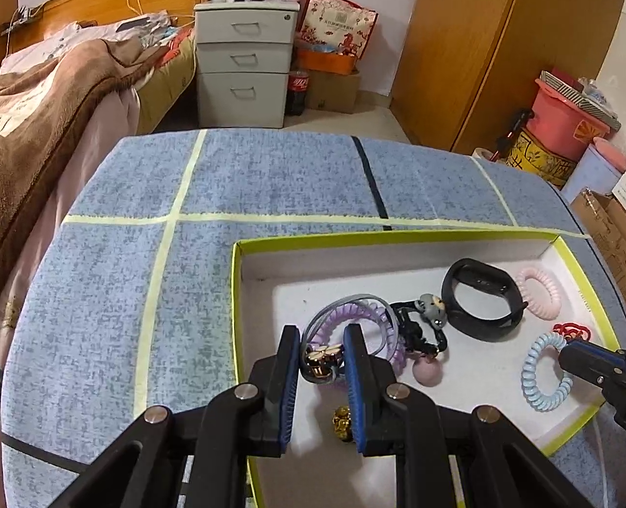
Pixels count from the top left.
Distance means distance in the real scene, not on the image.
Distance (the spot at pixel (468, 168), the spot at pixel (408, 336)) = 0.244 metres
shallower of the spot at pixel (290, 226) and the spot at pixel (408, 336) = the spot at pixel (408, 336)
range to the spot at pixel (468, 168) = 0.296 metres
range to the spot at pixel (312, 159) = 0.259 metres
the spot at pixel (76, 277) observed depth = 0.150 metres
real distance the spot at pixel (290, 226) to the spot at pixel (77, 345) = 0.161 metres
